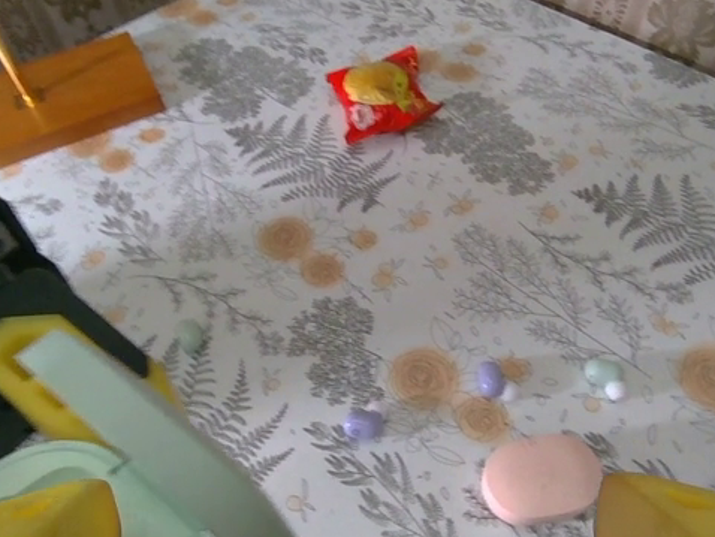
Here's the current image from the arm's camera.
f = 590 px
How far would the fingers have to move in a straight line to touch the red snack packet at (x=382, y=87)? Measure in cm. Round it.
44 cm
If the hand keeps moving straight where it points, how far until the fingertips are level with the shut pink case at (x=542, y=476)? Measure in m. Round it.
0.15 m
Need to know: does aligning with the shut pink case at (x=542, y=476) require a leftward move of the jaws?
no
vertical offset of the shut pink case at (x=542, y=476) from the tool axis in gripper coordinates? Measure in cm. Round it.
down by 14 cm
